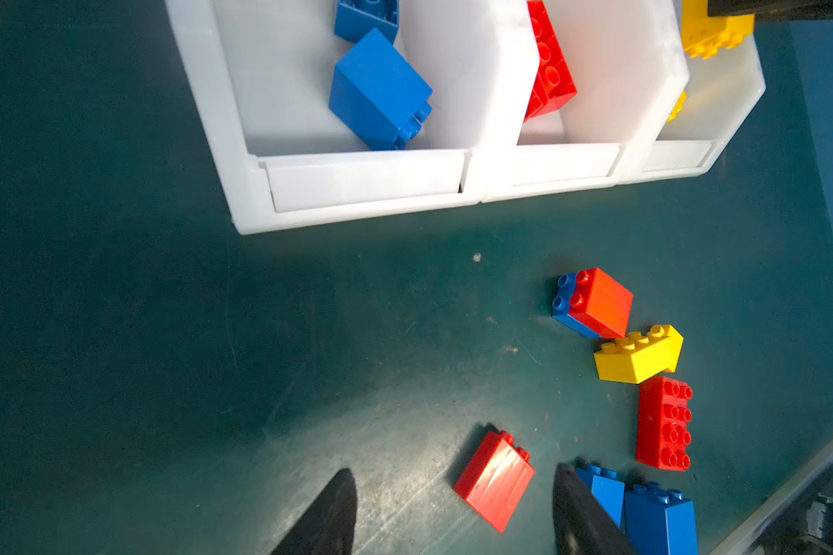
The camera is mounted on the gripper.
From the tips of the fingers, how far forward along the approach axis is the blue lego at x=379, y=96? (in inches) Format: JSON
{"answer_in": 4.7}
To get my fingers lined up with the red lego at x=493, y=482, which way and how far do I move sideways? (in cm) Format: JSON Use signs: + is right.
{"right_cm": 2.4}
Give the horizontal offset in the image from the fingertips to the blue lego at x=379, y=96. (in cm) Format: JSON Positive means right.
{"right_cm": -3.4}
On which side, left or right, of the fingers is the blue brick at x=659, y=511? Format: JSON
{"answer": "right"}
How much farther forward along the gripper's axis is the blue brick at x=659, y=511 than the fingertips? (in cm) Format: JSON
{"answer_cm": 7.2}
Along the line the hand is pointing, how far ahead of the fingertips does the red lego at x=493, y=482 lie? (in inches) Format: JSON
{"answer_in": 2.3}
